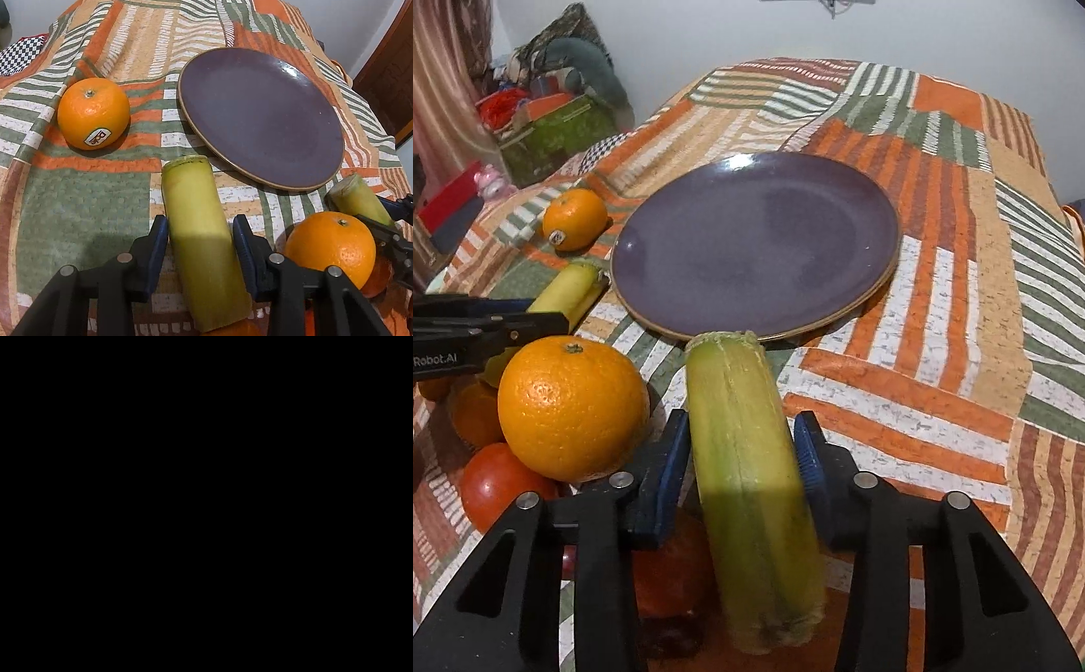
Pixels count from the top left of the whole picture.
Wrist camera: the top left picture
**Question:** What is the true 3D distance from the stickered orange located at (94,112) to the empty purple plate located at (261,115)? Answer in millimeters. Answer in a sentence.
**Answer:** The actual distance between the stickered orange located at (94,112) and the empty purple plate located at (261,115) is close to 154 millimeters.

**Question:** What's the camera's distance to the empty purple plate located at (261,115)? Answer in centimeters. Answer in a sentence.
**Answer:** The empty purple plate located at (261,115) sits 19.3 centimeters from the camera.

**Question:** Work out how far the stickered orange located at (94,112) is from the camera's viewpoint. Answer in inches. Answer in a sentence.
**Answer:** The camera sees the stickered orange located at (94,112) at a depth of 4.8 inches.

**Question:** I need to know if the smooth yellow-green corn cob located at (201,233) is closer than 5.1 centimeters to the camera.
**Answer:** no

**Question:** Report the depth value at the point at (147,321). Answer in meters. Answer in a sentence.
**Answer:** Looking through the camera, the point at (147,321) is about 0.090 meters away.

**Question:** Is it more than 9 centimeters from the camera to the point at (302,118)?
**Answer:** yes

